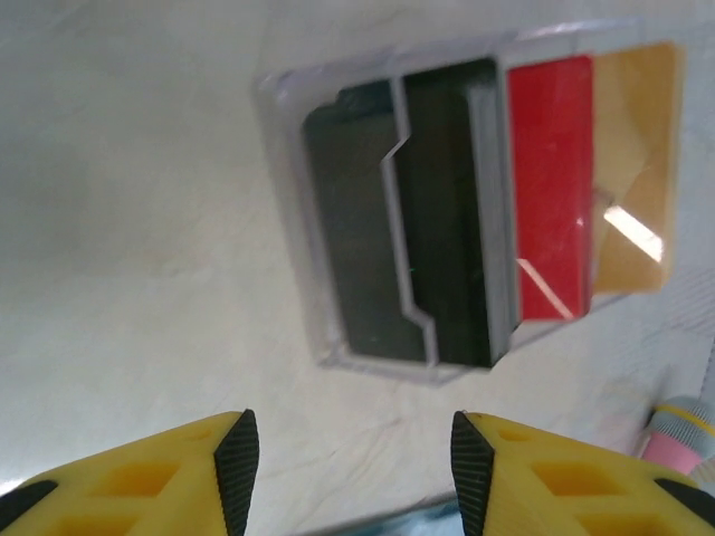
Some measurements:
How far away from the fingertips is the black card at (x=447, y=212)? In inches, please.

2.6 in in a straight line.

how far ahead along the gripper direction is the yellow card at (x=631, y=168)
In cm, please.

8.0 cm.

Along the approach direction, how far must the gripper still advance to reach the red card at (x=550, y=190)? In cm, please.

I'd say 6.8 cm.

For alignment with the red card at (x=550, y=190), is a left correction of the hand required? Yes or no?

no

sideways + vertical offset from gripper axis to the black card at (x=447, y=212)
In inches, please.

It's 1.0 in right and 1.3 in up.

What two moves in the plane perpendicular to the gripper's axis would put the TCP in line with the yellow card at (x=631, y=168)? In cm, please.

You'd move 9.5 cm right and 3.9 cm up.

